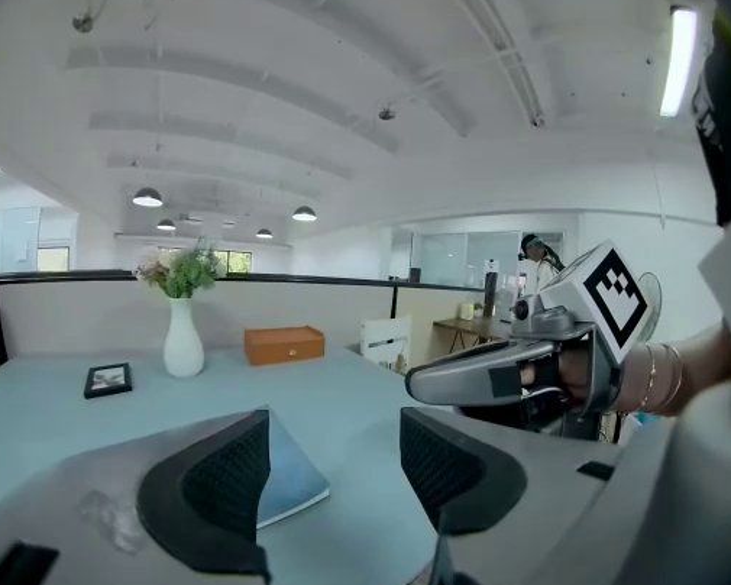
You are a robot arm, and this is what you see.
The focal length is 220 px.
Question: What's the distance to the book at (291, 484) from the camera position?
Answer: About 0.7 ft

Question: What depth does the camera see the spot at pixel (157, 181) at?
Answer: About 10.2 ft

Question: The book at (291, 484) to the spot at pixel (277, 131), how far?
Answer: About 15.1 ft

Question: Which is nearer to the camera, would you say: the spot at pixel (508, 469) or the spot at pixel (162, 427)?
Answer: The spot at pixel (508, 469)

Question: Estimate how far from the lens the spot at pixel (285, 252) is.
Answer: About 19.0 ft

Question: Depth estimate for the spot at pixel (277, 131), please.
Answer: About 10.7 ft

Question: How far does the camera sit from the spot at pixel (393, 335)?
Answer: About 3.5 ft

